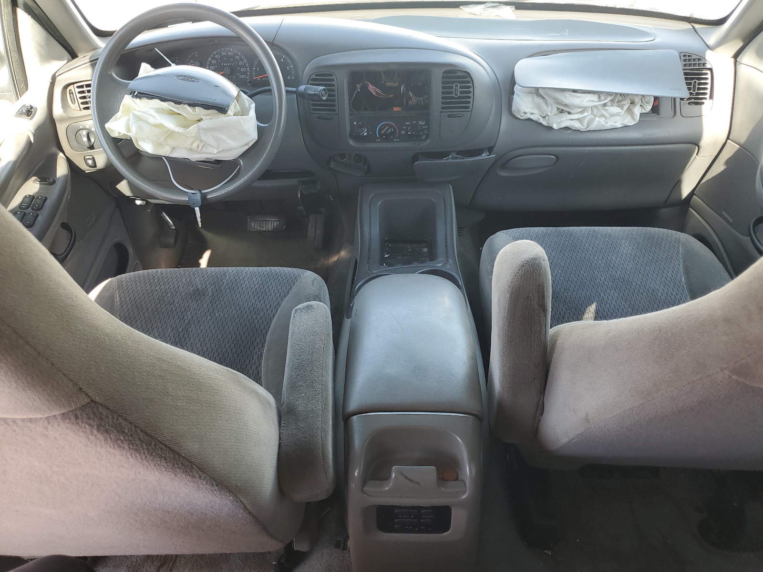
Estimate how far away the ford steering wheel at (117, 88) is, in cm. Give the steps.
Endpoints: (192, 3), (192, 206)
Real size ≈ 40.5 cm
Size in pixels = 206 - 3 = 203 px
Focal length ≈ 570 px
Depth = focal length · real size / size in pixels = 570 · 40.5 / 203 = 113.7 cm
